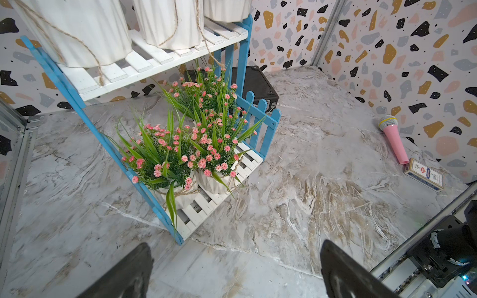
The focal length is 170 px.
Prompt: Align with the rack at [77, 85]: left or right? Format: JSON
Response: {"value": "left"}

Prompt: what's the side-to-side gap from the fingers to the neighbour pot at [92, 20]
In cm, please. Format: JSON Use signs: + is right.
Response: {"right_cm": -14.2}

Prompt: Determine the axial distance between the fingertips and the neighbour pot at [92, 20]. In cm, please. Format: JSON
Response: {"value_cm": 14.1}

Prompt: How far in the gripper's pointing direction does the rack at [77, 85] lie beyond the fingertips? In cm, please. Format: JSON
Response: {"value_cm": 12.1}

